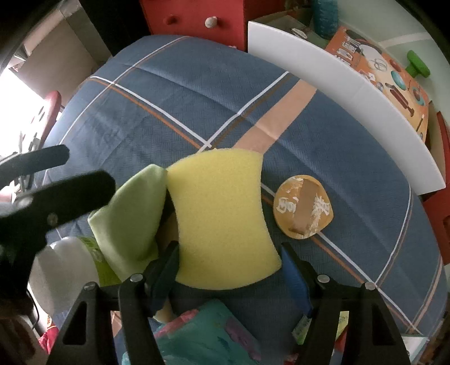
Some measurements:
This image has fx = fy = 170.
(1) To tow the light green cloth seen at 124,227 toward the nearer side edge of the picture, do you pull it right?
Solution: no
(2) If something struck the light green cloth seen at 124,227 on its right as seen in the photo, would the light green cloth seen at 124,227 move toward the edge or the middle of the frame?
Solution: the edge
